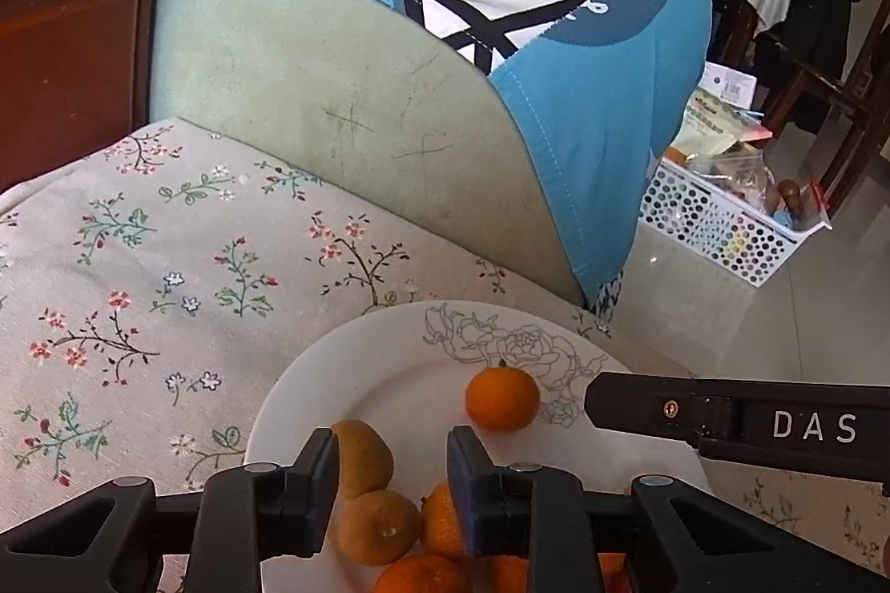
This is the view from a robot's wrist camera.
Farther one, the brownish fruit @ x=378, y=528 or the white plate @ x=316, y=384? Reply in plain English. Of the brownish fruit @ x=378, y=528 and the white plate @ x=316, y=384, the more distant from the viewpoint is the white plate.
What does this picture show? A black gripper reaching toward fruit on a white plate, on a table covered with a flowered cloth.
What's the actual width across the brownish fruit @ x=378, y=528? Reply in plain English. The real width of the brownish fruit @ x=378, y=528 is roughly 3.1 centimeters.
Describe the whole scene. A black two-jaw gripper is held over a white plate of orange and brownish fruit on a table with a floral cloth. Someone in a blue garment is beside the table. A white perforated basket full of packaged items sits on the tiled floor in the background.
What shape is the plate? Round
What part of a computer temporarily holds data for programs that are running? RAM (memory)
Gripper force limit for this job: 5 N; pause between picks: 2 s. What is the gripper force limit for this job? 5 N
